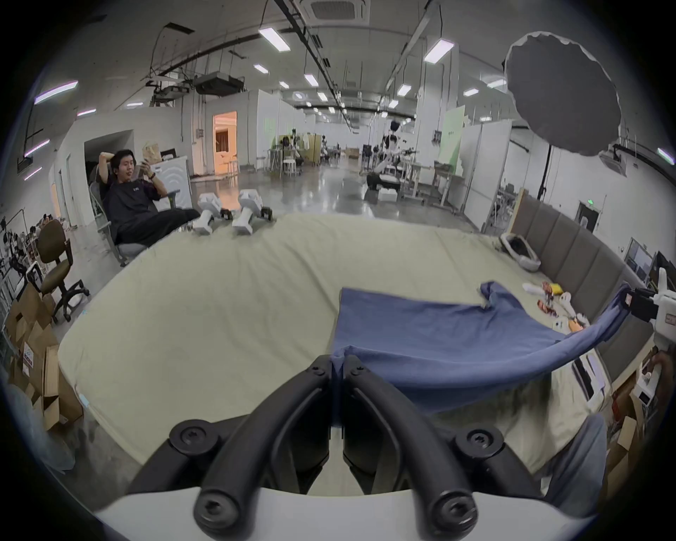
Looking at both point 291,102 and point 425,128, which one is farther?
point 291,102

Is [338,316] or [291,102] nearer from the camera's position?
[338,316]

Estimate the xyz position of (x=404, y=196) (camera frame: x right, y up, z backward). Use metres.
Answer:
(1.305, 1.486, -3.633)

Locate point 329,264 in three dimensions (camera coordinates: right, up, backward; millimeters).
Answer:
(-28, 22, -627)

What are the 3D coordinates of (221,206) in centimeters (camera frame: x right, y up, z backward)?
(-58.8, 33.2, -87.3)

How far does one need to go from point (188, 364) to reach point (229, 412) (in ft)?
0.455

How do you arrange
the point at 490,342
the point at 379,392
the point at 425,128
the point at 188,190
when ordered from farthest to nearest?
the point at 425,128 → the point at 188,190 → the point at 490,342 → the point at 379,392

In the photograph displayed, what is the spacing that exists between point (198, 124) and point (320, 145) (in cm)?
436.6

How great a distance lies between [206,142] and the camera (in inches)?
195.44

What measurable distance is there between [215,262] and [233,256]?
68mm

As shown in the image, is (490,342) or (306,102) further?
(306,102)

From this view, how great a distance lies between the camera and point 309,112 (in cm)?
556.9

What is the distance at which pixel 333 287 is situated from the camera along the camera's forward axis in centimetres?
53.5

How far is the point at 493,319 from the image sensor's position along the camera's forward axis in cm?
45.9

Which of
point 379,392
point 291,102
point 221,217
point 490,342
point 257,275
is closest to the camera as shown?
point 379,392

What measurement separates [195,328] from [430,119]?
6452 millimetres

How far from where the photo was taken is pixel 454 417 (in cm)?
25.4

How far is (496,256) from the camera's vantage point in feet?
2.610

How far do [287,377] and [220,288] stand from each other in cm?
32.5

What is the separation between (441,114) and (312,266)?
20.543 ft

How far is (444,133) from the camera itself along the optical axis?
3.252 metres

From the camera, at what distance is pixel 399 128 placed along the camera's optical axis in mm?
3333

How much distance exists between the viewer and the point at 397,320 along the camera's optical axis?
449mm
